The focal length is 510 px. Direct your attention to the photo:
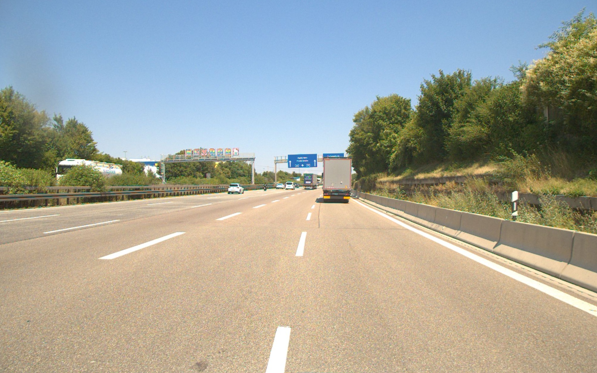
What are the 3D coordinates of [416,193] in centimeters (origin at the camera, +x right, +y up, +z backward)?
(697, -40, -3011)

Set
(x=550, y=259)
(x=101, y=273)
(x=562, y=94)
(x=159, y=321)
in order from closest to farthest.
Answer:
(x=159, y=321), (x=101, y=273), (x=550, y=259), (x=562, y=94)

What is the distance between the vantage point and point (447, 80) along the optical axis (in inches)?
1169

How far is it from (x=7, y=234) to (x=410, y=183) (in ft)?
80.0

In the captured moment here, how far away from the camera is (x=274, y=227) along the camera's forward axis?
18.9 meters

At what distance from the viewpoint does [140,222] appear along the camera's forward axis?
2048 cm

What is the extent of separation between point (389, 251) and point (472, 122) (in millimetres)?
13161

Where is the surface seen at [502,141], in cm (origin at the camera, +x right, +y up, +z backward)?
(796, 168, -1991)

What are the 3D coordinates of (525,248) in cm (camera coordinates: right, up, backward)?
(492, -128, -1107)

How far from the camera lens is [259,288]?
7814 mm

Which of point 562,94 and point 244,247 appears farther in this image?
point 562,94

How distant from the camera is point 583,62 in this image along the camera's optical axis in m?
13.8

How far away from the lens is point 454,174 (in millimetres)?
22937

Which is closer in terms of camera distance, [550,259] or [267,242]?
[550,259]

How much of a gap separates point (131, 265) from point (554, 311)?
730 centimetres

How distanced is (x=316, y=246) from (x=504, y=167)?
8716 mm

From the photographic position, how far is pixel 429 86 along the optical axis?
1225 inches

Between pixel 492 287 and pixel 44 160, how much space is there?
79419 mm

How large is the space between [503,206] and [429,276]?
6.46 m

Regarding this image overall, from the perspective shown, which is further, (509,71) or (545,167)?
(509,71)

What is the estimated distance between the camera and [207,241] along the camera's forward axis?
1409 centimetres

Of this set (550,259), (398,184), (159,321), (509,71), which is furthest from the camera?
(398,184)

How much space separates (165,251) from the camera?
39.4 ft
